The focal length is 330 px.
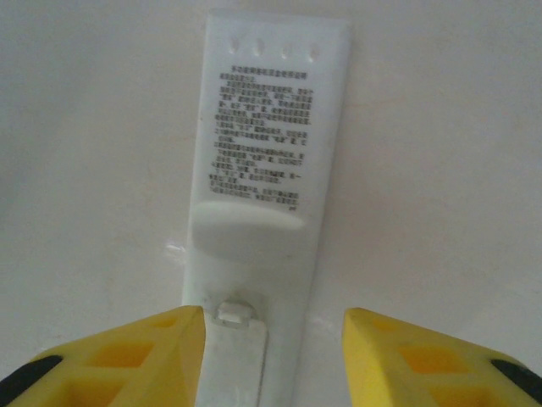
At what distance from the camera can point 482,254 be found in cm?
12.1

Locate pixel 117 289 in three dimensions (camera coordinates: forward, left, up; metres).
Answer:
(0.150, 0.069, -0.039)

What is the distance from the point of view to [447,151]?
117 millimetres

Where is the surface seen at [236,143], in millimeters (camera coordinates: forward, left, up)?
(111, 11, 20)

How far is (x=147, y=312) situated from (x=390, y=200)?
0.12 metres

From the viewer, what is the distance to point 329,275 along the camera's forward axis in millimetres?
132

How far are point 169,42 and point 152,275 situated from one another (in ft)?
0.31

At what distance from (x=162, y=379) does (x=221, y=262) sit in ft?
0.19

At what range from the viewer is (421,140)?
118 millimetres

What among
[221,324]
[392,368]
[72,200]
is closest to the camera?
[392,368]

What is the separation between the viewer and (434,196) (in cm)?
12.1

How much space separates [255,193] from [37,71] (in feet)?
0.36

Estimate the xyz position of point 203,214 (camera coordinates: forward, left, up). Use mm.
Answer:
(118, 23, -4)

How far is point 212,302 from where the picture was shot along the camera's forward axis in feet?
0.40

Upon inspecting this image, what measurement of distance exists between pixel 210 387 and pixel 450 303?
0.10m

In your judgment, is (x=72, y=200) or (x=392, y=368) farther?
(x=72, y=200)

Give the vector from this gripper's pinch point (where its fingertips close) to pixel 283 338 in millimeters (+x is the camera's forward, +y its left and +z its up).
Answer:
(32, -4, -18)

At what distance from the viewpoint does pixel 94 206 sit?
0.473 feet

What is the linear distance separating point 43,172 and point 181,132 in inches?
2.67

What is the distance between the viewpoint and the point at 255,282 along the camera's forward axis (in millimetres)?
118

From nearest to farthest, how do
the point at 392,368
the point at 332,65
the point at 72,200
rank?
1. the point at 392,368
2. the point at 332,65
3. the point at 72,200

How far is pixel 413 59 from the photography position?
0.11 metres

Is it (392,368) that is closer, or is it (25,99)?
(392,368)

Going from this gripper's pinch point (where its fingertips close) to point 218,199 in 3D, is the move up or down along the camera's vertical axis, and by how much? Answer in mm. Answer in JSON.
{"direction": "up", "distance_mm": 35}

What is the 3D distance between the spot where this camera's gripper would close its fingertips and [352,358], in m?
0.02

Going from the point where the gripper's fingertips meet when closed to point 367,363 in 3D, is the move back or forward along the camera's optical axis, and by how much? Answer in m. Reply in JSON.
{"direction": "back", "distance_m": 0.022}
